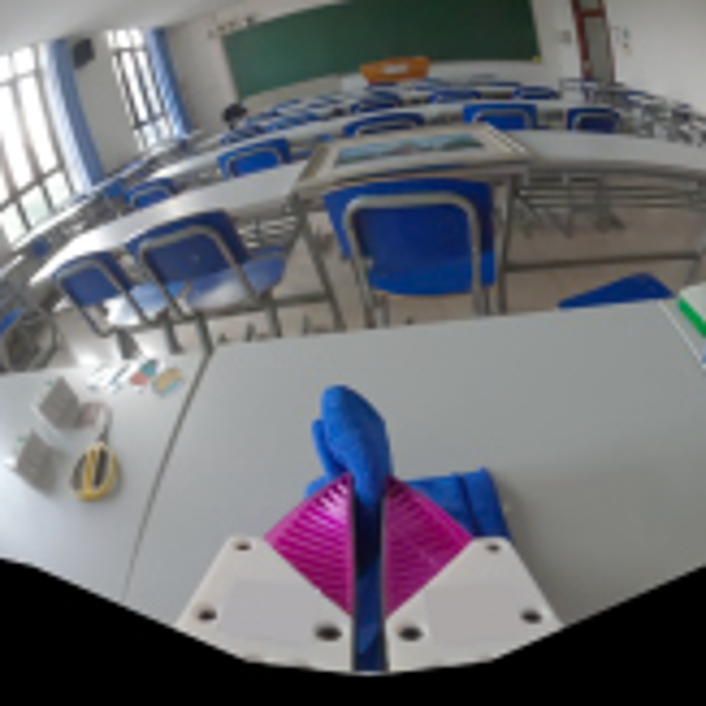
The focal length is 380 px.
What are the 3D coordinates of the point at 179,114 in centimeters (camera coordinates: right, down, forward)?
(-329.7, -435.4, 545.7)

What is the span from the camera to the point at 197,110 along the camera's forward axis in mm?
5630

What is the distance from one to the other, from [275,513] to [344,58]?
6.932m

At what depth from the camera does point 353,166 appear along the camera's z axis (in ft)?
3.211

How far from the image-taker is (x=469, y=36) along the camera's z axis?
4.547 metres

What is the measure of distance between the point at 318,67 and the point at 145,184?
204.49 inches

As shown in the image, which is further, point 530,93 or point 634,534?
point 530,93

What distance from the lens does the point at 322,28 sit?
4573 millimetres

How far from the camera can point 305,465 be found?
0.336m

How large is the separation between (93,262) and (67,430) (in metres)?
0.809

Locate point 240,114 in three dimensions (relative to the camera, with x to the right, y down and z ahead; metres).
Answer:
(-1.897, -3.858, 5.116)

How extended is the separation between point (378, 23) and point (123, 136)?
4578 mm

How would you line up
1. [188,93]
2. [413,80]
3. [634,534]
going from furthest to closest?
[188,93] → [413,80] → [634,534]

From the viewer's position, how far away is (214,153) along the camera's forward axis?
195.2 centimetres

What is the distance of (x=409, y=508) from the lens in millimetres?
119

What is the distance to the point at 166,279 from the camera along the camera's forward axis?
109.9cm

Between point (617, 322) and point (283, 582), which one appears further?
point (617, 322)

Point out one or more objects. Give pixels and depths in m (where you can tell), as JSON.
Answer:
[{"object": "green board", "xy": [383, 41], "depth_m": 4.742}, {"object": "white table", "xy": [534, 391], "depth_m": 0.338}, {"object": "blue towel", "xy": [353, 439]}]
